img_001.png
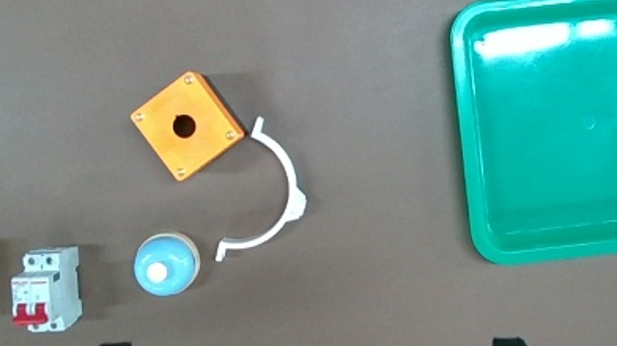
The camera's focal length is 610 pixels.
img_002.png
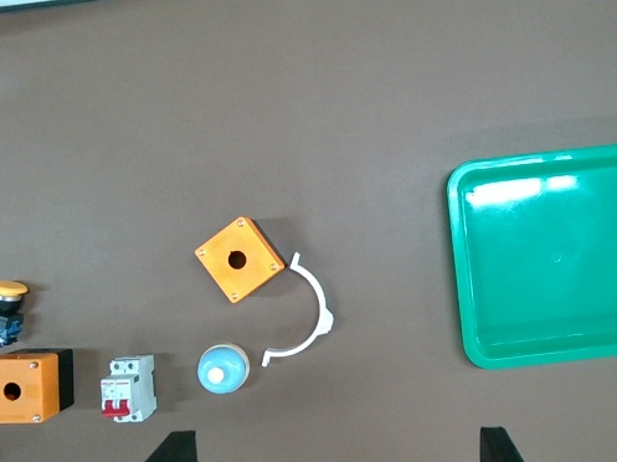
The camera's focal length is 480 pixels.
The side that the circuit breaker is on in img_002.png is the left.
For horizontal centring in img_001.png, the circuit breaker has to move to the right.
